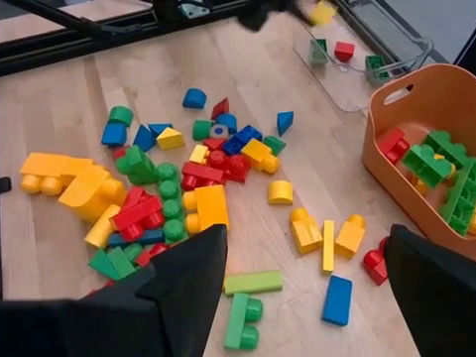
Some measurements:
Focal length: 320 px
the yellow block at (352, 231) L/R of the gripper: Right.
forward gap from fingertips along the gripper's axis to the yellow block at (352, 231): 12 in.
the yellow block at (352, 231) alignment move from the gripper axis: Right: 4 in, down: 7 in.
